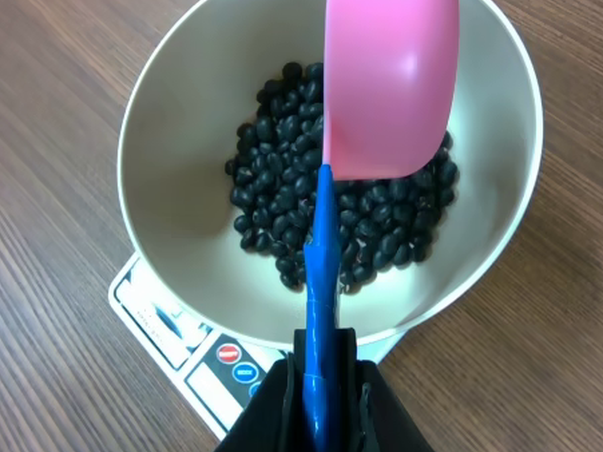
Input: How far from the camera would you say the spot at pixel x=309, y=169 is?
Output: The spot at pixel x=309, y=169 sits about 21.1 centimetres away.
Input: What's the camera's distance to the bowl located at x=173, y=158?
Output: Around 21.2 centimetres.
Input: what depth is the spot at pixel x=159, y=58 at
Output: Estimated at 19.7 centimetres.
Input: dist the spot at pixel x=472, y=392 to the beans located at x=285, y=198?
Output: ~14.0 centimetres
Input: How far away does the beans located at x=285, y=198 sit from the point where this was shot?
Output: Depth: 21.3 centimetres.
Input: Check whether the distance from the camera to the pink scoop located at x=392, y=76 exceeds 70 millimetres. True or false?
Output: True
